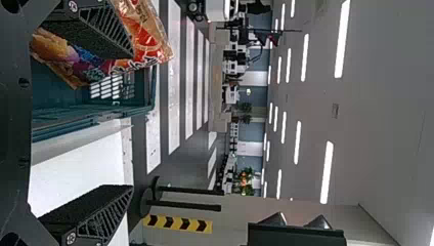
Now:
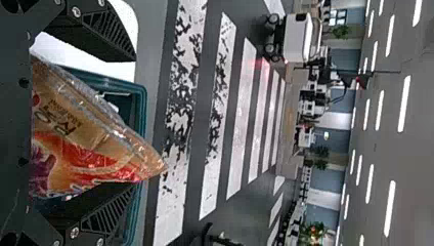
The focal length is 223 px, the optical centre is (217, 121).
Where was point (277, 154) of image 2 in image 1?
[209, 111]
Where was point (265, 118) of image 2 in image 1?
[195, 77]
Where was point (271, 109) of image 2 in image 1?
[199, 68]
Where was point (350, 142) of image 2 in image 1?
[268, 97]
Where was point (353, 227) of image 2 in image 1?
[273, 165]
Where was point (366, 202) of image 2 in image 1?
[282, 143]
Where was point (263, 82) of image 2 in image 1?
[189, 42]
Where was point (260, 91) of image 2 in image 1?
[188, 51]
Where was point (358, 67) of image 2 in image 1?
[271, 26]
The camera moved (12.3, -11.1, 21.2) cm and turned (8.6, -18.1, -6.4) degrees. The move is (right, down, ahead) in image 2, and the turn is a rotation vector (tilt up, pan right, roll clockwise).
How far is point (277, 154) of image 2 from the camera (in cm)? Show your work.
Match in image 1: (209, 111)
Lens distortion: small
Corrected for the turn = (209, 111) rotated by (-8.6, 18.1, 6.4) degrees = (281, 148)
Disparity in y = 148 - 154 = -6 px, too small to triangulate
Depth by eye ≈ 616.1 cm
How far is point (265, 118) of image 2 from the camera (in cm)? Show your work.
Match in image 1: (195, 77)
Lens distortion: small
Corrected for the turn = (195, 77) rotated by (-8.6, 18.1, 6.4) degrees = (269, 112)
Disparity in y = 112 - 118 = -6 px, too small to triangulate
Depth by eye ≈ 450.0 cm
